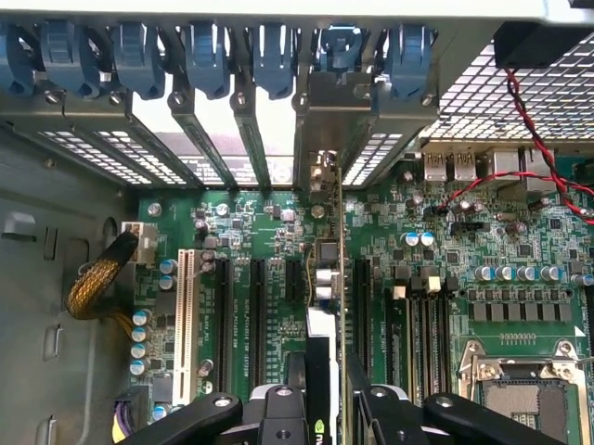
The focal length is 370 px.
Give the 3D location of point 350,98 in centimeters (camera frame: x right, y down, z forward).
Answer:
(1.8, -4.2, 11.9)

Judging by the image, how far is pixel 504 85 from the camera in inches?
5.46

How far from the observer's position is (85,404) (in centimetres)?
18.2

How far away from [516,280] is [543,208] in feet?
0.165

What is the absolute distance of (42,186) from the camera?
0.493 feet

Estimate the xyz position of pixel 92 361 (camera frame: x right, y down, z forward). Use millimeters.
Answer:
(-106, 70, 188)

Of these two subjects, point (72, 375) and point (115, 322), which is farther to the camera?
point (115, 322)

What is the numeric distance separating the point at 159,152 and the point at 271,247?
3.62 inches

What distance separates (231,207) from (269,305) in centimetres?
6.5

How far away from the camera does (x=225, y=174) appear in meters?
0.199

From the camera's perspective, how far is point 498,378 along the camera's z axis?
0.701 ft

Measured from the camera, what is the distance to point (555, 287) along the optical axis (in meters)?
0.223

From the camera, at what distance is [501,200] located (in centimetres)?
22.9

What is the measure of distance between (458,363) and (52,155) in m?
0.238

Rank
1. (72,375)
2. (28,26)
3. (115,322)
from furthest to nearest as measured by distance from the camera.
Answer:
(115,322) → (72,375) → (28,26)

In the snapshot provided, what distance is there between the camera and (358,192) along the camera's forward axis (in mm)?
230

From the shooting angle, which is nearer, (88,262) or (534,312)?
(88,262)
